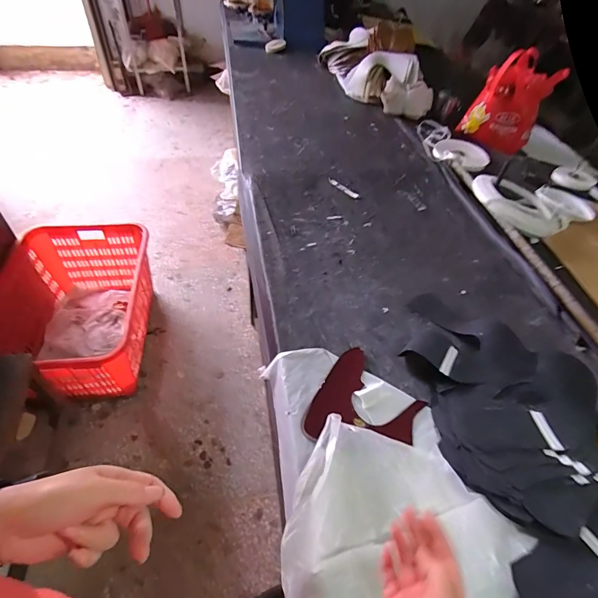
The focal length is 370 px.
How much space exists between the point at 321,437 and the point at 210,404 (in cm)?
87.9

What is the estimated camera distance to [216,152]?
2694 millimetres

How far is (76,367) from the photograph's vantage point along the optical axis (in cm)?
106.4

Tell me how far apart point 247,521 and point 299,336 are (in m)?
0.726

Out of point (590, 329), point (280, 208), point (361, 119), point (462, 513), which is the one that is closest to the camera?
point (462, 513)

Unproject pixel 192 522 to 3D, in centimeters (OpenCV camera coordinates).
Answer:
(-31.0, 65.3, 108.1)

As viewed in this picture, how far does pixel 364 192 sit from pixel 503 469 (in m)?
0.739

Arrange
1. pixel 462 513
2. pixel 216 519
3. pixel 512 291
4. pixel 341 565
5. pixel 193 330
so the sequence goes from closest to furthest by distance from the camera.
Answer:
pixel 341 565 < pixel 462 513 < pixel 512 291 < pixel 216 519 < pixel 193 330

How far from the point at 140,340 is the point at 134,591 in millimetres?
738

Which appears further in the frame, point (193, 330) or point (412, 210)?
point (193, 330)

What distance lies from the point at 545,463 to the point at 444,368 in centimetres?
18.2

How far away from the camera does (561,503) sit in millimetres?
478

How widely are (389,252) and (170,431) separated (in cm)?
93.5

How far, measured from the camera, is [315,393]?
621mm

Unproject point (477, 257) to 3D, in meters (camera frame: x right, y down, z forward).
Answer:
(0.424, -0.100, 0.881)

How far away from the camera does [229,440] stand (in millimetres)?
1247

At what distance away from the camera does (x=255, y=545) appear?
1053mm

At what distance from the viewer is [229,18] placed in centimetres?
195.2

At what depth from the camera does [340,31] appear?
1.937 m

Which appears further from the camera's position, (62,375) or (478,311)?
(62,375)

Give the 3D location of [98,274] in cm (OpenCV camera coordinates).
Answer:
(-89.1, -10.7, 164.1)

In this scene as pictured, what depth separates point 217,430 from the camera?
1272 millimetres

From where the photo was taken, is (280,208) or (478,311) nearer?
(478,311)
